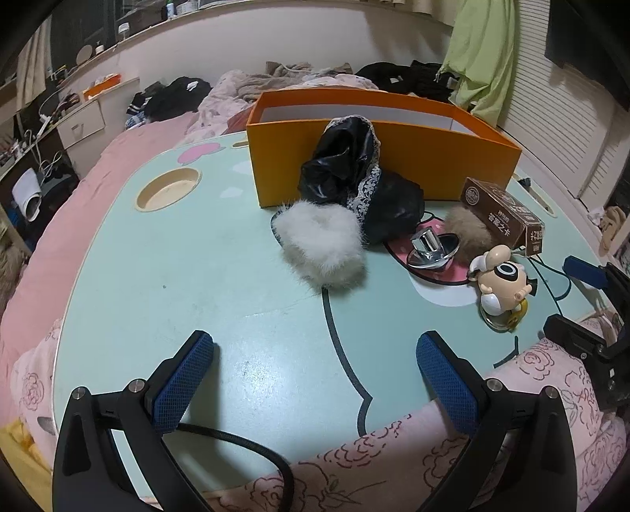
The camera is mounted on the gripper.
Which sits closer to the camera, the surface at x=290, y=334 or the surface at x=523, y=260, in this frame? The surface at x=290, y=334 is closer.
Quick one: the surface at x=289, y=375 or the surface at x=480, y=203, which is farther out from the camera? The surface at x=480, y=203 sits farther back.
The surface at x=285, y=133 or the surface at x=204, y=386, which one's closer? Closer: the surface at x=204, y=386
The surface at x=219, y=173: more than 0.3 m from the lens or not? Reply YES or NO. NO
